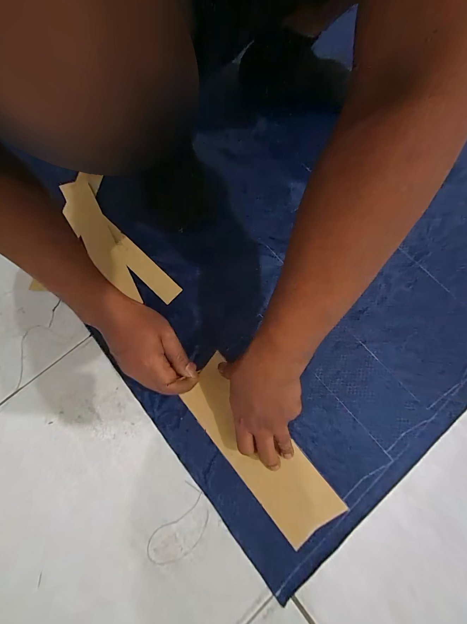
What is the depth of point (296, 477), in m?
0.349
